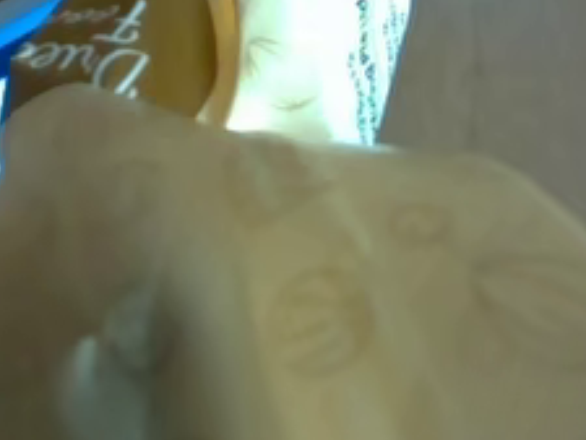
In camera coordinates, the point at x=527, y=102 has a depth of 0.275 m.
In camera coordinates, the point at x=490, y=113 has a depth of 0.281 m.
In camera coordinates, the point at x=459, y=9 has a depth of 0.267 m.
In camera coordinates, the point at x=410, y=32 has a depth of 0.276 m.
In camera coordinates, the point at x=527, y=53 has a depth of 0.267 m.
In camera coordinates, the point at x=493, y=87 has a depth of 0.276 m.
